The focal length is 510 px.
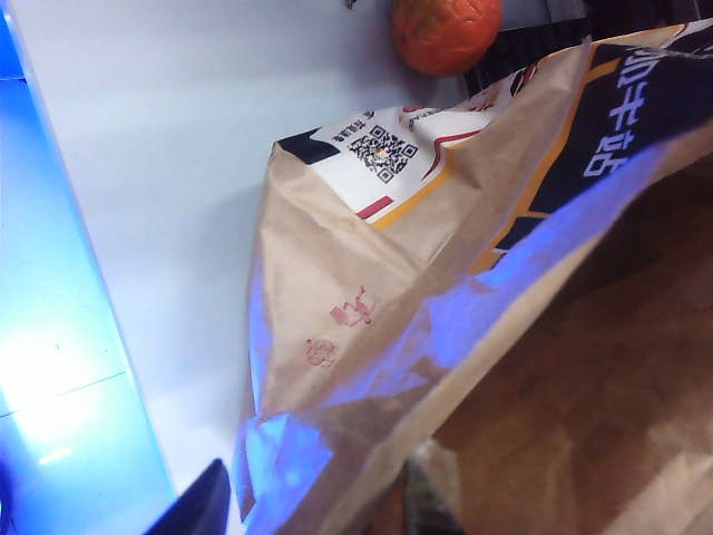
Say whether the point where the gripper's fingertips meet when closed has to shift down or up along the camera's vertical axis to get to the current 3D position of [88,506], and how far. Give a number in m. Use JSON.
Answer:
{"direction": "down", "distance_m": 0.387}

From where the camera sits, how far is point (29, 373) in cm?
85.0

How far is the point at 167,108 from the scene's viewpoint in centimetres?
29.4

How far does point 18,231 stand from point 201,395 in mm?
738

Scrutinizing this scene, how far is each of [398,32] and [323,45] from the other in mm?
53

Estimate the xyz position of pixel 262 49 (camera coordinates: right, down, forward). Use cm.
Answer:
(-6.5, -13.9, 32.7)

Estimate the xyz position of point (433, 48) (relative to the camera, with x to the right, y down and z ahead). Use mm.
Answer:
(48, -147, 344)

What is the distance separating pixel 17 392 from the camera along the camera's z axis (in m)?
0.842

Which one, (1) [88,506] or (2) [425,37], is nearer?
(2) [425,37]

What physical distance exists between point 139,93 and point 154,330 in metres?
0.134

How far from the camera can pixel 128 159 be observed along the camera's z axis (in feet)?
0.924

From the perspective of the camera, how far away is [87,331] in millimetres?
899

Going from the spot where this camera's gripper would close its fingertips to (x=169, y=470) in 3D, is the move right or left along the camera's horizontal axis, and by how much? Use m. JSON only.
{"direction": "left", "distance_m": 0.100}

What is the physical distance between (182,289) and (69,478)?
792 millimetres

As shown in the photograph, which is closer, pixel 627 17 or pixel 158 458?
pixel 158 458

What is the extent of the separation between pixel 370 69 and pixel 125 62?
0.551ft

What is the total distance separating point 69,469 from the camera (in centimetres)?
87.8

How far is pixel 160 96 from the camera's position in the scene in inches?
11.51

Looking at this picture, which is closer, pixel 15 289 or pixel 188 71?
pixel 188 71

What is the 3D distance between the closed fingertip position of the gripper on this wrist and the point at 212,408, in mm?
228

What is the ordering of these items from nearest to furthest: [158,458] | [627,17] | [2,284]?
[158,458] < [627,17] < [2,284]

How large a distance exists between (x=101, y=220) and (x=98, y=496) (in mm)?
835

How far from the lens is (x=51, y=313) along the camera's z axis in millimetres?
869

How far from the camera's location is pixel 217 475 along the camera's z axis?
0.087m

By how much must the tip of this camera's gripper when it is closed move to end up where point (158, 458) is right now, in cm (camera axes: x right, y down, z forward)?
(-10.6, 7.1, 19.1)

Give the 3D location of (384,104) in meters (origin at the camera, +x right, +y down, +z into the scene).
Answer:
(0.017, -0.121, 0.381)

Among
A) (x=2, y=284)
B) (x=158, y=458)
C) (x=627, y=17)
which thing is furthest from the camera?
(x=2, y=284)
